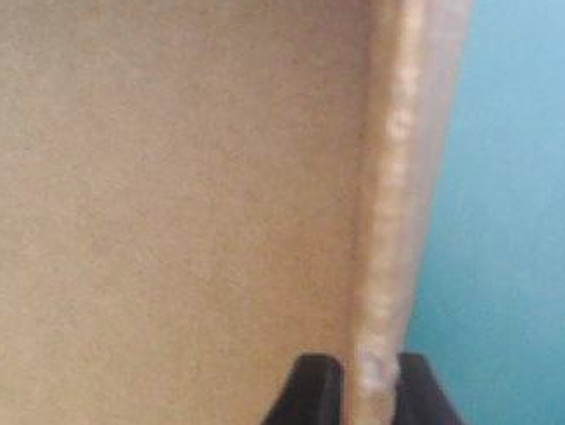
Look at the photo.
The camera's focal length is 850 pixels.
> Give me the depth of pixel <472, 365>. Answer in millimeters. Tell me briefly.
Measured from the camera, pixel <472, 365> is 309mm away.
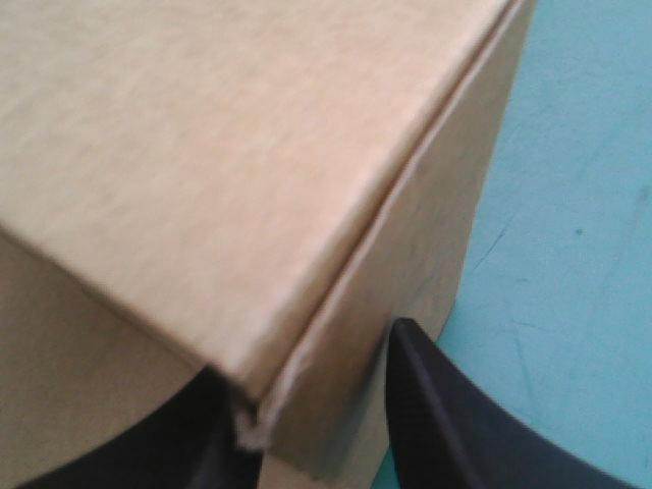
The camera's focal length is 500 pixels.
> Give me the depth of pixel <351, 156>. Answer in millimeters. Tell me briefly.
Measured from the camera, pixel <351, 156> is 82mm away.
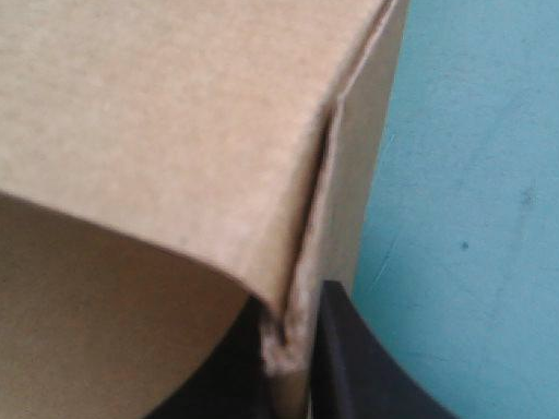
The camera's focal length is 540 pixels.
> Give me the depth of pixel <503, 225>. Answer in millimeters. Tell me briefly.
Measured from the camera, pixel <503, 225> is 258mm away.
